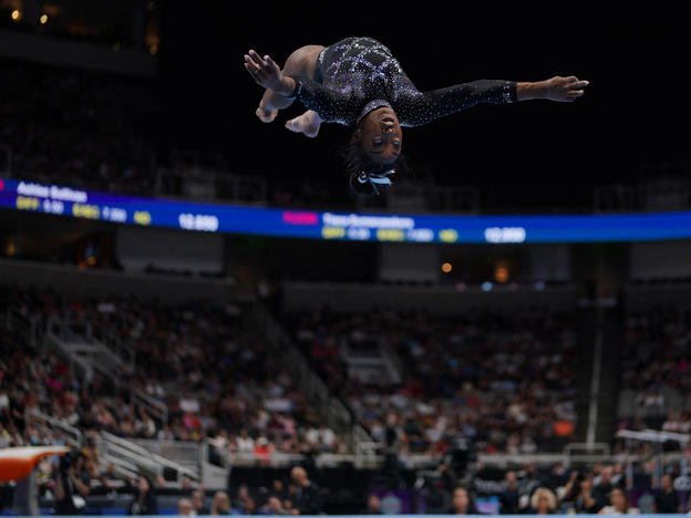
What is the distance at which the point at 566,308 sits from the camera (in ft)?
94.7

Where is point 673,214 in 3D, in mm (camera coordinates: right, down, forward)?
(8772, -1198, 25823)

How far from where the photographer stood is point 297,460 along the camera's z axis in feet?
53.3

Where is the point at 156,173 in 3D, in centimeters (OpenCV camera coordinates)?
(-499, -227, 2578)

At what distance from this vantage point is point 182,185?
26110 millimetres

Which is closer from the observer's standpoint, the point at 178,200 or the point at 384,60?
the point at 384,60

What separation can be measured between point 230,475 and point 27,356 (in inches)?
246

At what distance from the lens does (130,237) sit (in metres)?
27.1

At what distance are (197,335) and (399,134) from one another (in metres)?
19.5

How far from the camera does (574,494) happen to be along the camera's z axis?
43.9ft

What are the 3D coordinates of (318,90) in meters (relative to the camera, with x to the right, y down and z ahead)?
(-0.15, -0.96, 5.52)

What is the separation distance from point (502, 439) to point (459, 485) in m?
6.83

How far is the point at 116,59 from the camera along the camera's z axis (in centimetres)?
2810

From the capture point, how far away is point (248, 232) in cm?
2606

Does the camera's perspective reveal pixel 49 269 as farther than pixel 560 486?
Yes

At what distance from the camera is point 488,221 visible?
27.0 meters

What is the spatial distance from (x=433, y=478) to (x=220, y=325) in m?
11.6

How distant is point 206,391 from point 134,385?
197 cm

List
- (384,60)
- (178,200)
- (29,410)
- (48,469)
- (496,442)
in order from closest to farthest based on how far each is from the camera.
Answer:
(384,60) → (48,469) → (29,410) → (496,442) → (178,200)

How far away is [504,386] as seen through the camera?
80.4ft

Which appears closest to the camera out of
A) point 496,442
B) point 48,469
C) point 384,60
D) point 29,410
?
point 384,60

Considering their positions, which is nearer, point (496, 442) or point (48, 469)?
point (48, 469)

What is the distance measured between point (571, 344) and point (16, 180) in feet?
49.0
